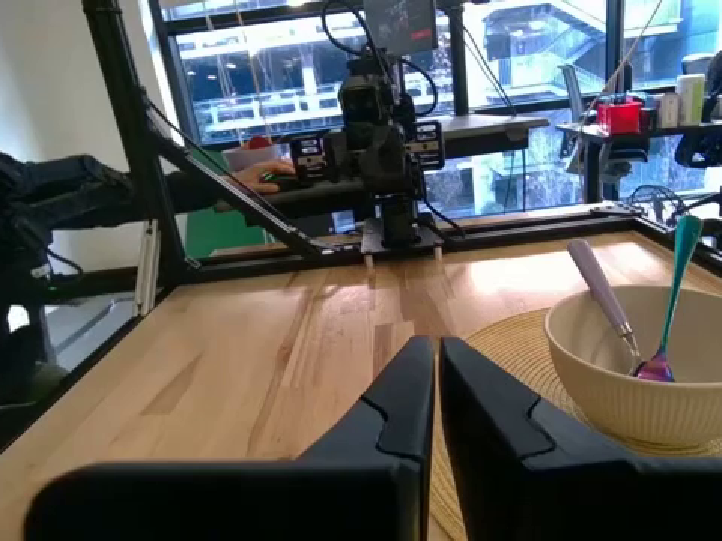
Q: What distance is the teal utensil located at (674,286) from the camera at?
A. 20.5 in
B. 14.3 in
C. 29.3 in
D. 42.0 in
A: B.
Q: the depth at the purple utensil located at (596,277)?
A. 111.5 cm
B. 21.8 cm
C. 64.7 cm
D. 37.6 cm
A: D.
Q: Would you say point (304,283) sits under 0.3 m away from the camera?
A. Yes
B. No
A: B.
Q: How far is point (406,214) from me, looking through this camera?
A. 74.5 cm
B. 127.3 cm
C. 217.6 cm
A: A.
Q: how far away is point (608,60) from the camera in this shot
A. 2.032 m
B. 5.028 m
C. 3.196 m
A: C.
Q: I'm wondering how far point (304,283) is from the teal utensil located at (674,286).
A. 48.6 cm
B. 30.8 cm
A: A.
